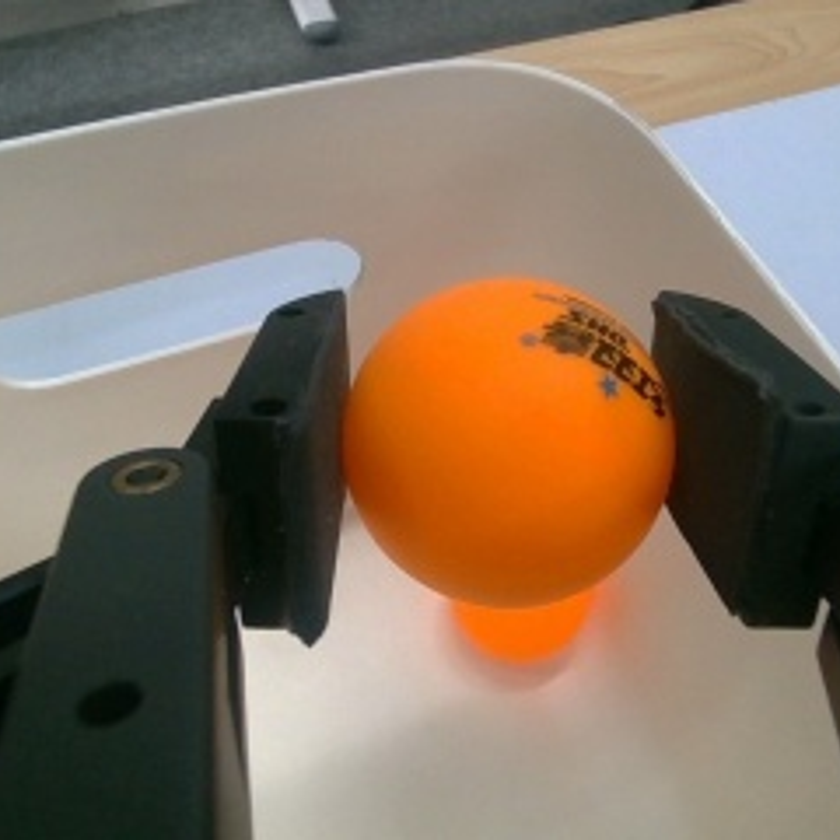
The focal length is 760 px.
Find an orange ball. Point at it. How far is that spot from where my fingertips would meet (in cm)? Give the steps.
Where the fingertips would meet: at (484, 387), depth ~ 10.8 cm
Orange ball: at (505, 418), depth ~ 9.3 cm
Forward = object depth - fingertip depth = 9.3 - 10.8 = -1.5 cm
Right of the fingertips ~ 0.2 cm
Down from the fingertips ~ 0.4 cm
Straight-line distance = sqrt(forward**2 + right**2 + down**2) = sqrt((-1.5)**2 + 0.2**2 + 0.4**2) = 1.6 cm
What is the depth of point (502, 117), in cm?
14.7
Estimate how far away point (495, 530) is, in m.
0.09
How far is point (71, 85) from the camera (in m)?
1.33
